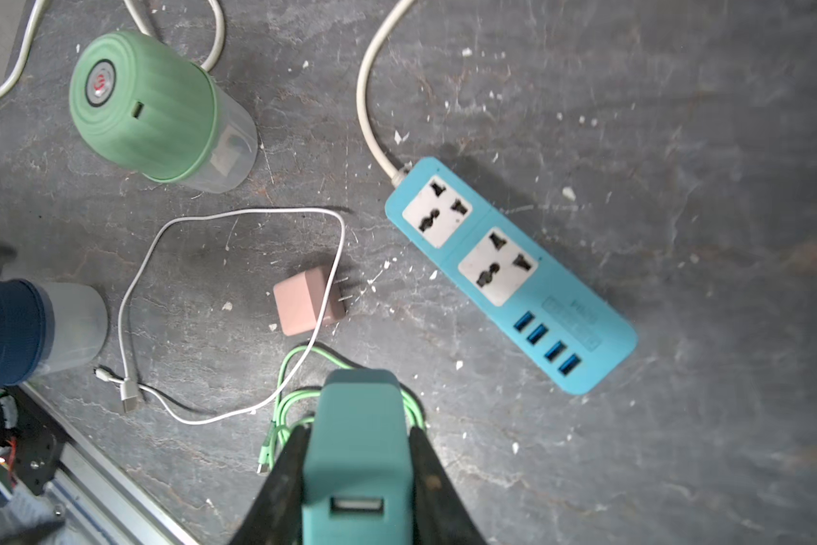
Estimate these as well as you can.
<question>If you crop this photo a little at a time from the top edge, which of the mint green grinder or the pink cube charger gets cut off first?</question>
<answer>the mint green grinder</answer>
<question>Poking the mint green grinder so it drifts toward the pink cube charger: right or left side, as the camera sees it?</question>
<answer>left</answer>
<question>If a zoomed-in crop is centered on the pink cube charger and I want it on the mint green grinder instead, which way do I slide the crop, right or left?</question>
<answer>left</answer>
